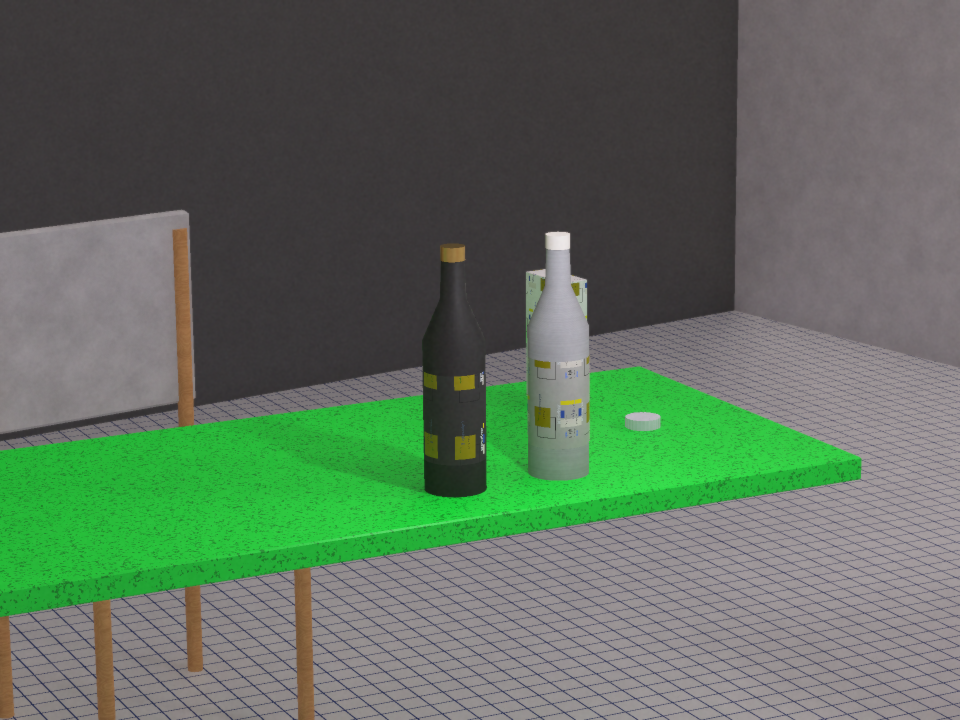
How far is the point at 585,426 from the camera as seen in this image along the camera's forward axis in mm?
3247

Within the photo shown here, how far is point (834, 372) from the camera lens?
22.930ft

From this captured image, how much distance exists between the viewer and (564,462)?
3.239m

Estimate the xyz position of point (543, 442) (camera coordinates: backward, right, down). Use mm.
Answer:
(-3238, 78, 101)

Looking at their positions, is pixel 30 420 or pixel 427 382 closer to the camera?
pixel 427 382

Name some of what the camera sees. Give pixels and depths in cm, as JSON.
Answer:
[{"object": "cap", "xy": [642, 421], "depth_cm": 346.6}]

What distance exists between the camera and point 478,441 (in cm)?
317.5

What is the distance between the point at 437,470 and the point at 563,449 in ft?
0.544

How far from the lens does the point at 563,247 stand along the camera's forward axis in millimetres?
3201

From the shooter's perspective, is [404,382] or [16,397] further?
[404,382]

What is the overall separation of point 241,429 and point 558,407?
1.626 feet

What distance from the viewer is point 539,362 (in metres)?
3.218

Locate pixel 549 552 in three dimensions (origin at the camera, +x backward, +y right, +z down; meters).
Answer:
(-5.494, 0.145, 0.401)

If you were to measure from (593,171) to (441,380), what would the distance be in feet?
13.889

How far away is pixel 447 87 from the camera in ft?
22.916

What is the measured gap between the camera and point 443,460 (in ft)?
10.399

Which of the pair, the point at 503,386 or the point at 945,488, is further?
the point at 945,488

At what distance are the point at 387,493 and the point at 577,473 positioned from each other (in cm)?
23.9
